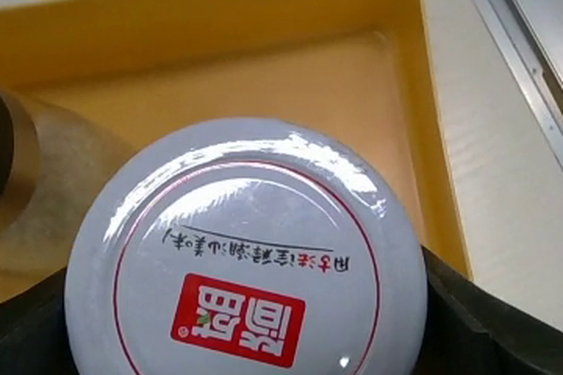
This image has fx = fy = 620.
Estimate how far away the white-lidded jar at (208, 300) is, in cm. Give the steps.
Actual span: about 5.9 cm
Edges: (66, 300), (426, 300)
Span in pixels = 426 - 66 = 360 px
Distance = focal length * actual span / span in pixels = 620 * 5.9 / 360 = 10.2 cm
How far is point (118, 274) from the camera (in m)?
0.098
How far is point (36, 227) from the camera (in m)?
0.180
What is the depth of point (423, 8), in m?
0.190
